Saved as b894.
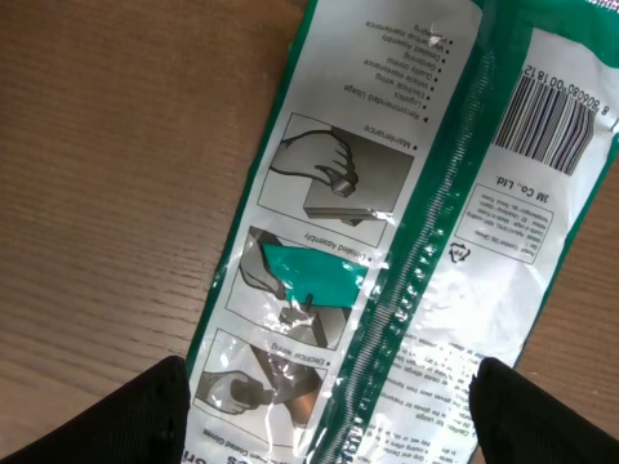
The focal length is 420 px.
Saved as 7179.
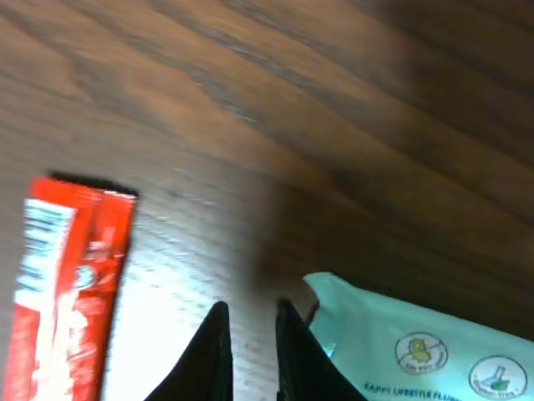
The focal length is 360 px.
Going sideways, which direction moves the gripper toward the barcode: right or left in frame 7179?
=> left
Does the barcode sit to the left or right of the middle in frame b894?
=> right
